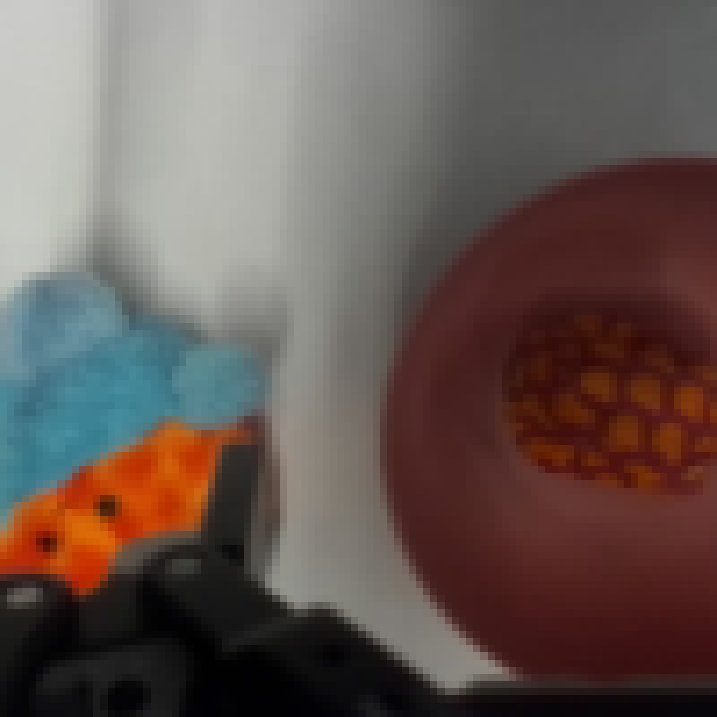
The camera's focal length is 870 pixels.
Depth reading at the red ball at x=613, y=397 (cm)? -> 30.8
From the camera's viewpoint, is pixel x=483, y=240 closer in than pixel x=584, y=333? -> yes
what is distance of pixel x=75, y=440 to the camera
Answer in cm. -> 28.2
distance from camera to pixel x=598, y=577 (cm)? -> 33.1
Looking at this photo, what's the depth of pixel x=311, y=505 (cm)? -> 34.6
